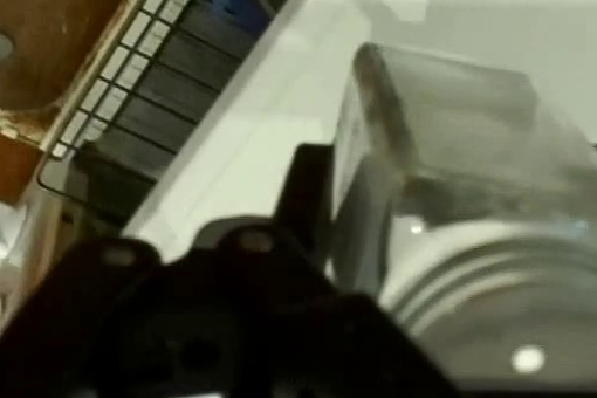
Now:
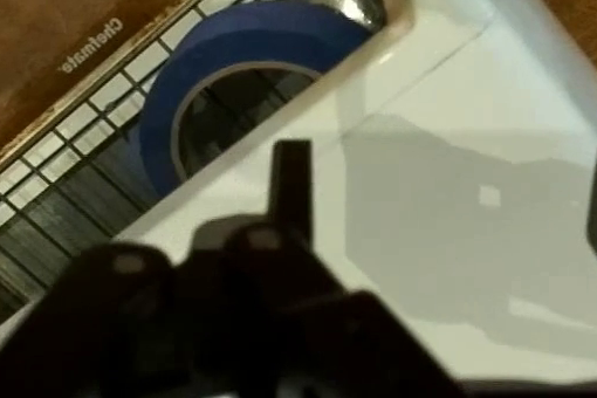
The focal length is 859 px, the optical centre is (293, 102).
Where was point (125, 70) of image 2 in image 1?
out of view
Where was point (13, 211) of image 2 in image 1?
[125, 93]
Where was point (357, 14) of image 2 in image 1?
out of view
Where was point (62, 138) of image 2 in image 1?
[149, 14]
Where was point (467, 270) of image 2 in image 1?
out of view
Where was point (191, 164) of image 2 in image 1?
out of view
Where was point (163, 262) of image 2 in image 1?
on the gripper
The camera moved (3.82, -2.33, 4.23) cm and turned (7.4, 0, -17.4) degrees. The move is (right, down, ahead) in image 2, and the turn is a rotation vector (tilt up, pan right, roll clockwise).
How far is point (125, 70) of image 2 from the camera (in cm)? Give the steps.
Same point in image 1: out of view, so can't triangulate
Depth by eye ≈ 36.1 cm
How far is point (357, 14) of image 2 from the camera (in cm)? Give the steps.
Same point in image 1: out of view, so can't triangulate
Depth by eye ≈ 33.8 cm
